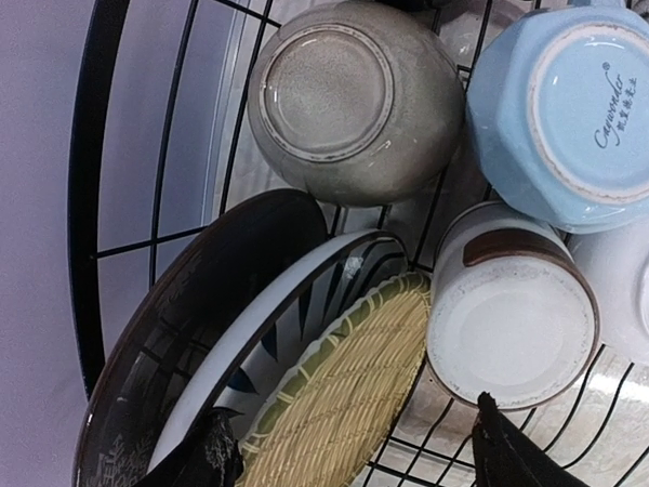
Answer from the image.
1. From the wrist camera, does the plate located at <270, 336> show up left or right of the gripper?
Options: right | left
left
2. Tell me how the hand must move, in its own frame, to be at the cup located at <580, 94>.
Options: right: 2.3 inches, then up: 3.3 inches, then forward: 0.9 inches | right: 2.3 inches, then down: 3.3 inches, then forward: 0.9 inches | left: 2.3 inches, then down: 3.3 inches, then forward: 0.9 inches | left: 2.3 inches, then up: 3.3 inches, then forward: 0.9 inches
right: 2.3 inches, then up: 3.3 inches, then forward: 0.9 inches
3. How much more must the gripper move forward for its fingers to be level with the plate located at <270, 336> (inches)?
0.9 inches.
